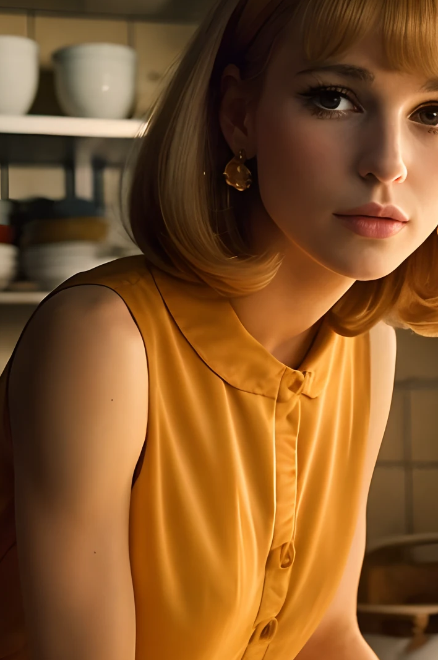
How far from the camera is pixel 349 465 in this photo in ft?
2.13

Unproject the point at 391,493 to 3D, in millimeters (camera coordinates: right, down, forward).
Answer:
(217, 206, 1410)

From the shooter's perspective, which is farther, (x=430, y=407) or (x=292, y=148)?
(x=430, y=407)

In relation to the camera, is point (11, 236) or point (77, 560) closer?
point (77, 560)

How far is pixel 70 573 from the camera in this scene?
0.48 metres

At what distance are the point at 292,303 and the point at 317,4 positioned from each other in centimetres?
16

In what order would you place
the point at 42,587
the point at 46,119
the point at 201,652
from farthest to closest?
1. the point at 46,119
2. the point at 201,652
3. the point at 42,587

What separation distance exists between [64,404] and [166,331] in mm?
78

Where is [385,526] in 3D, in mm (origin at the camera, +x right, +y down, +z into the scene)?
(208, 246, 1407)

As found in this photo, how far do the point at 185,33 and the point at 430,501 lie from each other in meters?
0.71

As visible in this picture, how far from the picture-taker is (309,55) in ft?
1.64

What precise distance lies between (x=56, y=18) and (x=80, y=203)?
0.25m

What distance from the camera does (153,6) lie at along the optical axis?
60.0 inches

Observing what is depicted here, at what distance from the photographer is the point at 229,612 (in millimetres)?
570

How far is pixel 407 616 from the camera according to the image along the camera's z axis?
4.27 feet

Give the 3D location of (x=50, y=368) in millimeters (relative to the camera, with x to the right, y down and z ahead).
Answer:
(-75, 17, 505)

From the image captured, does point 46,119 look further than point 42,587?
Yes

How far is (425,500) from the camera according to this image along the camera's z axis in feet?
4.53

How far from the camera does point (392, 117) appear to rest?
0.49 m

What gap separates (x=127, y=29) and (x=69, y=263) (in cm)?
34

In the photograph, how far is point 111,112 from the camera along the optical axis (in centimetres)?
142

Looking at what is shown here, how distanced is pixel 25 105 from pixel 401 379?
1.89 feet

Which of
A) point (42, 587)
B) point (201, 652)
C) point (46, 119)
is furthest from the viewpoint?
point (46, 119)
